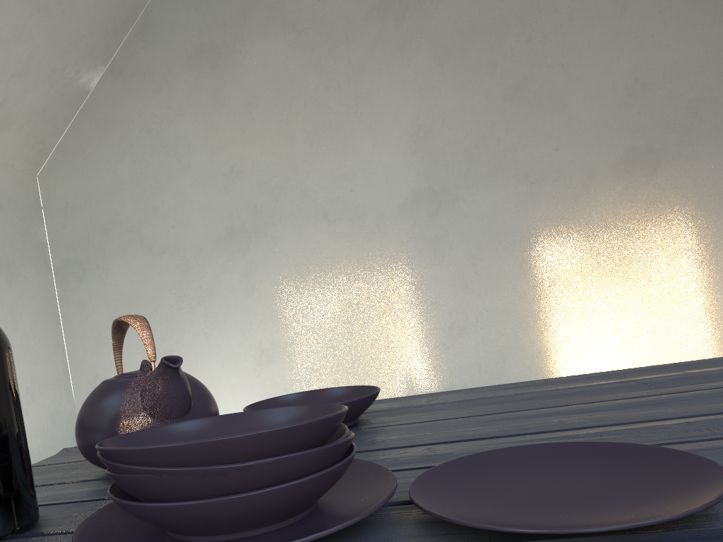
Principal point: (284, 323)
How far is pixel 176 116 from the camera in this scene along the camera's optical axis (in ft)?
14.4

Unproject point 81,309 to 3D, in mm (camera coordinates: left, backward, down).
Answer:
(1518, -4607, -106)

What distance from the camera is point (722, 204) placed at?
144 inches

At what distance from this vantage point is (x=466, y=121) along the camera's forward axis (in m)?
3.96

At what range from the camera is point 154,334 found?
4.49 metres

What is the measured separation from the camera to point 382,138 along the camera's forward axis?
408 centimetres

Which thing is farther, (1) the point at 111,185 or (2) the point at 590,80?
(1) the point at 111,185

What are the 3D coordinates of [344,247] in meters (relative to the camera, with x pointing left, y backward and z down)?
(-0.40, -4.16, -0.51)

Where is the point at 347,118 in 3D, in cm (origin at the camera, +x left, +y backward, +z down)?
(-43, -413, -137)

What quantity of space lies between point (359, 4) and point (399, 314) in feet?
6.77

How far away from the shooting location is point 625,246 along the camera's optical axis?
3786 millimetres

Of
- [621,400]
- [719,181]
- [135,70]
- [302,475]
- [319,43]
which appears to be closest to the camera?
[302,475]

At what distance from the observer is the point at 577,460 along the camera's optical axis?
0.56 m

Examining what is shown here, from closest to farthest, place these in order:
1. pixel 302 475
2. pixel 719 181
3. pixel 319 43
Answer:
pixel 302 475, pixel 719 181, pixel 319 43

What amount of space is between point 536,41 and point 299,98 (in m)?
1.53

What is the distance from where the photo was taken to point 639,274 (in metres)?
3.77

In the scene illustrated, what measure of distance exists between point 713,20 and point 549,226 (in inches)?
58.5

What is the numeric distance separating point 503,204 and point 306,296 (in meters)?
1.40

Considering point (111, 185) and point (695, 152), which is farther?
point (111, 185)

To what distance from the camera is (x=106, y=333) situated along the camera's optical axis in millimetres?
4569

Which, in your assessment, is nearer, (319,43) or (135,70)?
(319,43)

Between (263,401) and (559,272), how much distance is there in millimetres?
3327

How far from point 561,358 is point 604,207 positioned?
972mm
